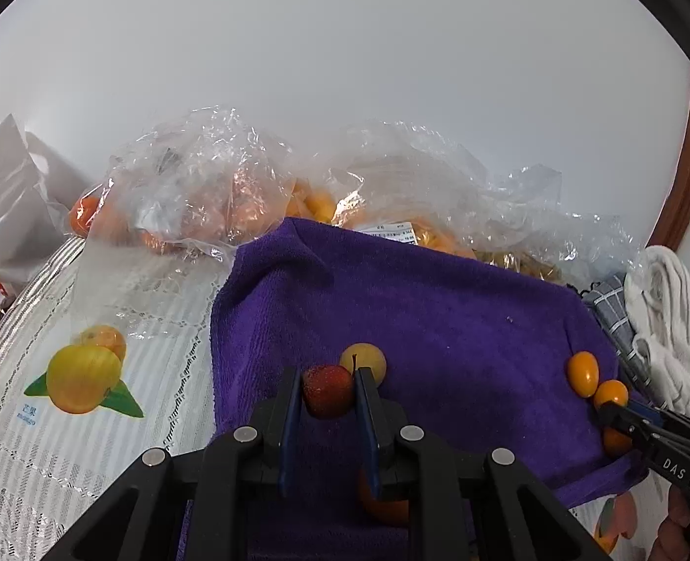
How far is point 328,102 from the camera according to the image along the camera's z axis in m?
0.28

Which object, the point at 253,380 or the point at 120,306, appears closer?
the point at 253,380

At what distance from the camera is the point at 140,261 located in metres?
0.20

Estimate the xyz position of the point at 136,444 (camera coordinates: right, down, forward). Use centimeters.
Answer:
(-10.1, 7.8, 10.4)

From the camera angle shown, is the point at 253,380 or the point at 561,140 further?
the point at 561,140

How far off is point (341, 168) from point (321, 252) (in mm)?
85

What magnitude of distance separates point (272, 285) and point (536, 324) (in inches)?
10.19

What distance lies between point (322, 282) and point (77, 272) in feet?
0.68

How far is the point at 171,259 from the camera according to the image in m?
0.21

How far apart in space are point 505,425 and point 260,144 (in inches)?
11.41

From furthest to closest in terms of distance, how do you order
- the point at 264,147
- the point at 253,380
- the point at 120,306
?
1. the point at 264,147
2. the point at 120,306
3. the point at 253,380

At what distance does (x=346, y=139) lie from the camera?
10.75 inches

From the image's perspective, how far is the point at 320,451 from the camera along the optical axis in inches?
4.68

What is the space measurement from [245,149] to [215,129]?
3.3cm

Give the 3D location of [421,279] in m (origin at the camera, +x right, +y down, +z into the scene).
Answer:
(0.065, -0.001, 0.251)

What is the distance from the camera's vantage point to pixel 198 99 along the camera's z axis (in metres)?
0.27

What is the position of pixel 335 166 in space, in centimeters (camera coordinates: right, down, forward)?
(-0.7, -10.4, 26.1)

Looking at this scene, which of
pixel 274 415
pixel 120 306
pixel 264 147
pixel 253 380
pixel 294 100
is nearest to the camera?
pixel 274 415

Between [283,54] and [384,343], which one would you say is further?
[283,54]

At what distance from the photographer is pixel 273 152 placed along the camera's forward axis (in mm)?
249

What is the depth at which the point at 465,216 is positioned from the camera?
0.29m

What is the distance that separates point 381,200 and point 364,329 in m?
0.12

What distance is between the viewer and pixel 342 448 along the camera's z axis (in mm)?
127
